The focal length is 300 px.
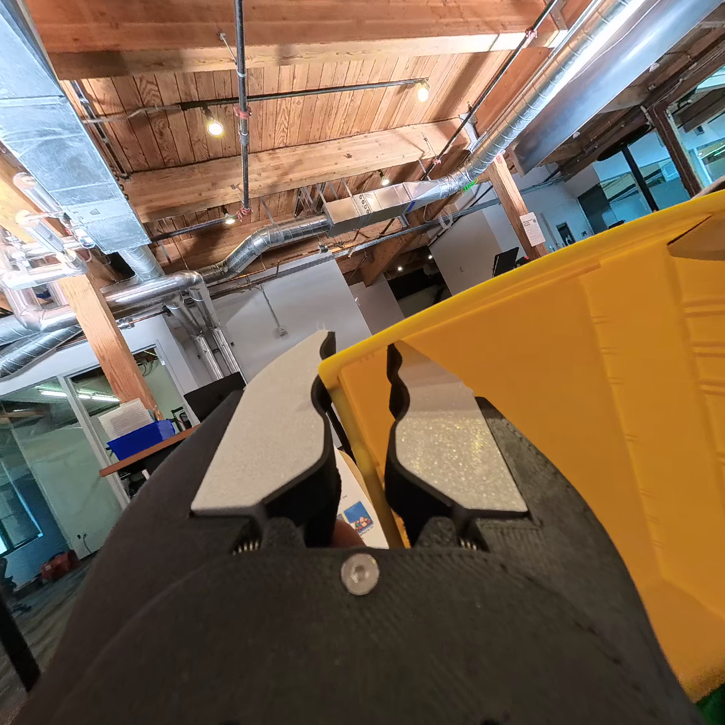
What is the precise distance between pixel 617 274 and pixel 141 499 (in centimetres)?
24.1

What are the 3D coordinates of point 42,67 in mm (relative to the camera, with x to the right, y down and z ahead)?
(-1179, -1085, 1119)

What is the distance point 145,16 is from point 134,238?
1.188 metres

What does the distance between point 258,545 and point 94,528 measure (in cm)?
664.3

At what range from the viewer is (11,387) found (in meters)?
3.124

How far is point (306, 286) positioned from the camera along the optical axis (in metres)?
4.994

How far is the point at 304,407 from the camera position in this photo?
0.087 metres

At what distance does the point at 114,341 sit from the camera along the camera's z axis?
234.7 centimetres

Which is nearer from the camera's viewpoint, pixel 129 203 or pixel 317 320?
pixel 129 203

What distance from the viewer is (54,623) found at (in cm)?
333.2

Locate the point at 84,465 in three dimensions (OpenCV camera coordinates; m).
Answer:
(-3.517, 1.308, 3.852)

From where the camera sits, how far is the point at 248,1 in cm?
182.8

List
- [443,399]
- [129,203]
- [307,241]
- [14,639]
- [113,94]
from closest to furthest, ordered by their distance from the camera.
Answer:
[443,399] → [14,639] → [129,203] → [113,94] → [307,241]

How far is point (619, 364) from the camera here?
19.0 centimetres

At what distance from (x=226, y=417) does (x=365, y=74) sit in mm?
3783

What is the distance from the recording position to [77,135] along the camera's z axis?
1382 mm

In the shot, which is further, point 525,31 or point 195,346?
point 195,346

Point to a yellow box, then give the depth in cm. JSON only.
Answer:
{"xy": [569, 412], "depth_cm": 19.2}
